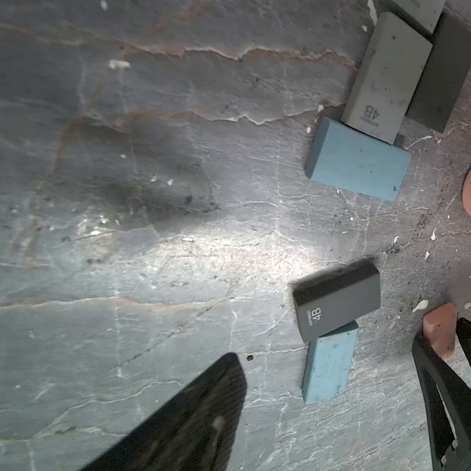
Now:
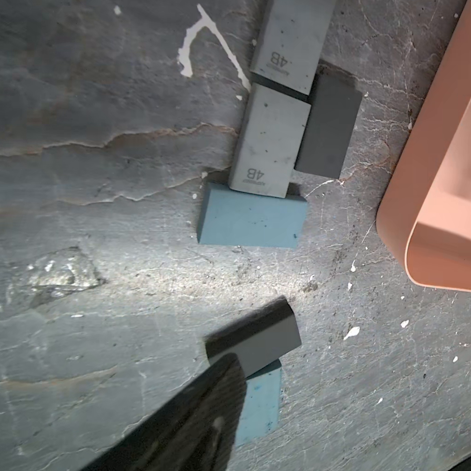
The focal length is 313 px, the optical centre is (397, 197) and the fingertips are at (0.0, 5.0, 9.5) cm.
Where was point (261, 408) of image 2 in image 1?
[335, 368]
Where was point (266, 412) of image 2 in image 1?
[338, 374]
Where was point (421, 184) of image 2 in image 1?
out of view
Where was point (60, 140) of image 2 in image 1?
[201, 45]
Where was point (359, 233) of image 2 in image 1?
[445, 200]
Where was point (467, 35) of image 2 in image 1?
out of view
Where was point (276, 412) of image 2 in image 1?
[346, 376]
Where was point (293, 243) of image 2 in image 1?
[392, 196]
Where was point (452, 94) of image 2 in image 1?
out of view
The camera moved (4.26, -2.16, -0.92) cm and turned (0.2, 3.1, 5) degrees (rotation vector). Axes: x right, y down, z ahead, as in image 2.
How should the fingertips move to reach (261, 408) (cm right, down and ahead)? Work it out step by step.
In image 1: (335, 368)
Lens distortion: small
With the camera's turn undone = (335, 368) rotated by (-0.2, -3.1, -5) degrees = (333, 377)
Disparity in x = 333 - 261 = 72 px
Pixels from centre = 333 - 397 = -64 px
Depth = (focal length · move right - pixels from centre · move ahead) / disparity = (313 · 4.26 - (-64) · (-0.92)) / 72 = (1333.38 - 58.88) / 72 = 1274.5 / 72 = 17.7 cm
Right of the camera ≈ -7.7 cm
Down from the camera ≈ 11.3 cm
From the fingertips = (right, down, depth) - fingertips = (-7.7, 11.3, 17.7) - (0.0, 5.0, 9.5) = (-7.7, 6.3, 8.2) cm
Between the fingers? no
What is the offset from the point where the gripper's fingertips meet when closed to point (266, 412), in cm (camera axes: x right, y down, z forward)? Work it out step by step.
In image 1: (338, 374)
Lens distortion: small
With the camera's turn undone = (338, 374) rotated by (-0.2, -3.1, -5) degrees = (336, 383)
Disparity in x = 336 - 266 = 70 px
Pixels from centre = 336 - 397 = -61 px
Depth = (focal length · move right - pixels from centre · move ahead) / disparity = (313 · 4.26 - (-61) · (-0.92)) / 70 = (1333.38 - 56.12) / 70 = 1277.26 / 70 = 18.2 cm
Right of the camera ≈ -7.6 cm
Down from the camera ≈ 11.8 cm
From the fingertips = (right, down, depth) - fingertips = (-7.6, 11.8, 18.2) - (0.0, 5.0, 9.5) = (-7.6, 6.8, 8.7) cm
Between the fingers? no
